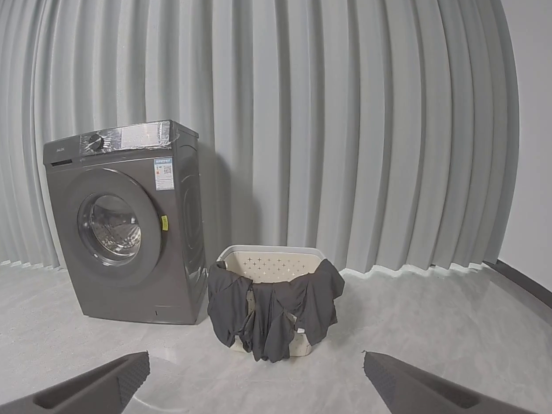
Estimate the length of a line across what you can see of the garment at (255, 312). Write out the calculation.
True size ≈ 39.7 cm
Edge pixels: (210, 314), (334, 309)
Apparent size = √((334 − 210)² + (314 − 309)²) = 124 px
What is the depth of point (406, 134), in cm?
110.5
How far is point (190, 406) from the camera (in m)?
0.61
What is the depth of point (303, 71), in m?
1.02
